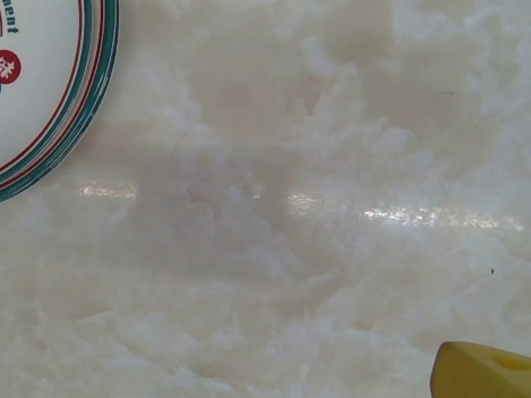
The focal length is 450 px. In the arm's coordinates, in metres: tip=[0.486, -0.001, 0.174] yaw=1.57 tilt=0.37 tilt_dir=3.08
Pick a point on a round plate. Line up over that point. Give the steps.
Round plate: pixel (13, 109)
Where the gripper would land: (204, 235)
Offset right in the picture ≈ -0.097 m
Offset up in the picture ≈ 0.067 m
Picture right, in the arm's axes = (cos(yaw), sin(yaw)) = (cos(1.57), sin(1.57)) = (0.001, 1.000)
Picture up, in the arm's axes = (-sin(yaw), cos(yaw)) = (-1.000, 0.001)
Move = offset right × picture right + offset up × picture up = -0.097 × (0.001, 1.000) + 0.067 × (-1.000, 0.001) = (-0.067, -0.097) m
Target = tip + move = (0.486, -0.001) + (-0.067, -0.097) = (0.419, -0.098) m
Distance to move = √((-0.067)² + (-0.097)²) = 0.118 m
Lined up already (within 0.02 m)? 0.118 ≥ 0.02, so no
